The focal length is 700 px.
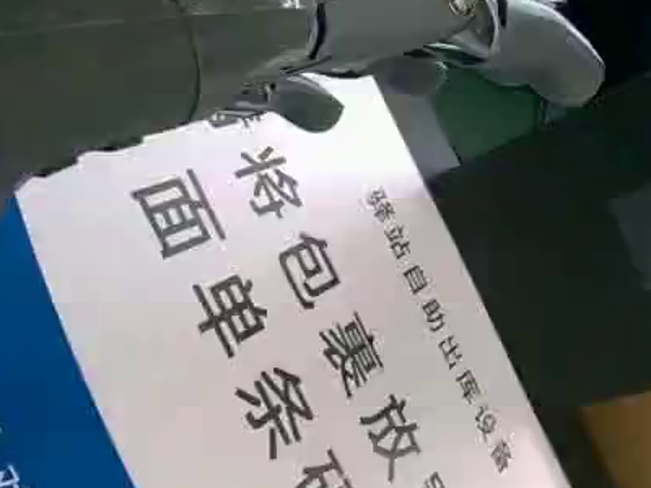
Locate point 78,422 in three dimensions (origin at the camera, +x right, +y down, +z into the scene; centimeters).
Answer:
(-6.6, 4.9, 20.3)

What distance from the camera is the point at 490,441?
32.1cm

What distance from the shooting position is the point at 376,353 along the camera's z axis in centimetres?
29.2

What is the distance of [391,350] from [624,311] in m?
0.113

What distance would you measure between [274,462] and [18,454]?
3.17 inches

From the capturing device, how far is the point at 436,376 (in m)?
0.313

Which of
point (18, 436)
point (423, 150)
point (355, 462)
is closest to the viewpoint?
point (18, 436)

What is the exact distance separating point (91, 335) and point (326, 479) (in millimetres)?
95

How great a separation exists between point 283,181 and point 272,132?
0.023 m

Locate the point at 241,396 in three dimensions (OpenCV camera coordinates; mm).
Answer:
(-27, 51, 241)

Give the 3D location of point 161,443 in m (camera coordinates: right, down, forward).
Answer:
(-0.047, 0.059, 0.215)

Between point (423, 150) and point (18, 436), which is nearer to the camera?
point (18, 436)

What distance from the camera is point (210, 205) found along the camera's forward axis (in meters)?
0.266

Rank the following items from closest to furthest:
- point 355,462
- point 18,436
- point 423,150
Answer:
point 18,436
point 355,462
point 423,150

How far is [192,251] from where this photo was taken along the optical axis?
0.252 meters

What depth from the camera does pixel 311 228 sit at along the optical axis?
29.7cm

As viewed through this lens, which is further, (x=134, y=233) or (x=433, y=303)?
(x=433, y=303)

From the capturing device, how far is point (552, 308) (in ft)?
1.092

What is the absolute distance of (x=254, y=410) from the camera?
24.2 cm

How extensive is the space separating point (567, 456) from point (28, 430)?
278mm

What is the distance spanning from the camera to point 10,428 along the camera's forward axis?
19.0cm

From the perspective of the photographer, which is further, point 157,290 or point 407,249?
point 407,249

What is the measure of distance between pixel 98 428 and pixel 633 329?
0.234m
